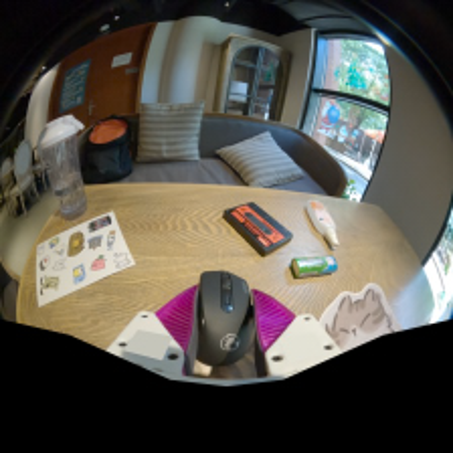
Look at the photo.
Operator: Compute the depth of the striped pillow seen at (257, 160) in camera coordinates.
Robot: The striped pillow seen at (257, 160) sits about 102.8cm away.
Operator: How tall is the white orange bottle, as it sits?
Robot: It stands 2.5cm high.
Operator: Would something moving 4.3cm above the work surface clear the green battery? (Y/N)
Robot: Y
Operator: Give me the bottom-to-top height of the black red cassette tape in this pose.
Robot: It stands 1.7cm high.
